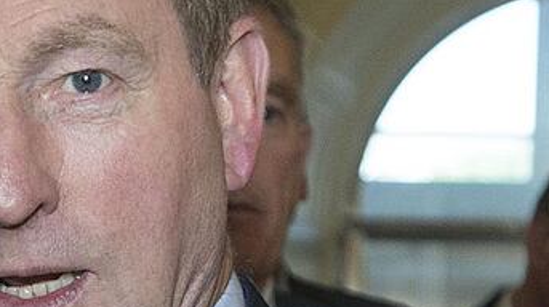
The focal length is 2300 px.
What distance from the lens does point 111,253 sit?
7.04 ft

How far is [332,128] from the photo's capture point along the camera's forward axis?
10.6m

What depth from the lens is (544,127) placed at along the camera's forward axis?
45.4 feet

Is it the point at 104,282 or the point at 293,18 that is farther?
the point at 293,18

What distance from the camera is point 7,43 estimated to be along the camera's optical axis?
2121mm

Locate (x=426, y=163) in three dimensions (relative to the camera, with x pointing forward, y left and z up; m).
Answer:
(13.63, -0.90, -0.06)

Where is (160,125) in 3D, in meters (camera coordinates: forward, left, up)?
(2.19, 0.11, 0.03)

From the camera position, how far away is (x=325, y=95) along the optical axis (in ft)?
34.3

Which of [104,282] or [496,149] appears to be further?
[496,149]

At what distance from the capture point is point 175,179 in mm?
2189

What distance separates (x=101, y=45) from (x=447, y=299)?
11.5 meters

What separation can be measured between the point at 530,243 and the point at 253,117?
12.4 feet

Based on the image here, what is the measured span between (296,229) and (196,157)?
8558mm

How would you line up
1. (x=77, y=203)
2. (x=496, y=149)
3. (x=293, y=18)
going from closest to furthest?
1. (x=77, y=203)
2. (x=293, y=18)
3. (x=496, y=149)

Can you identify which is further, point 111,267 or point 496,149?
point 496,149

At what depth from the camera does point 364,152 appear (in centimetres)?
1085

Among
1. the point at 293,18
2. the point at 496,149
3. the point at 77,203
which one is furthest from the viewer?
the point at 496,149

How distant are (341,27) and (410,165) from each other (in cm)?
338

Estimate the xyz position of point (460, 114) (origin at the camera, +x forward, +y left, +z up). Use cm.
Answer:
(1360, -109, 23)

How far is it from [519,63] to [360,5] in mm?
3255

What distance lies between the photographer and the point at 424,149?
1359 centimetres

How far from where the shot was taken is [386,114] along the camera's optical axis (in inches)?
542

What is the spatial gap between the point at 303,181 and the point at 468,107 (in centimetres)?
859
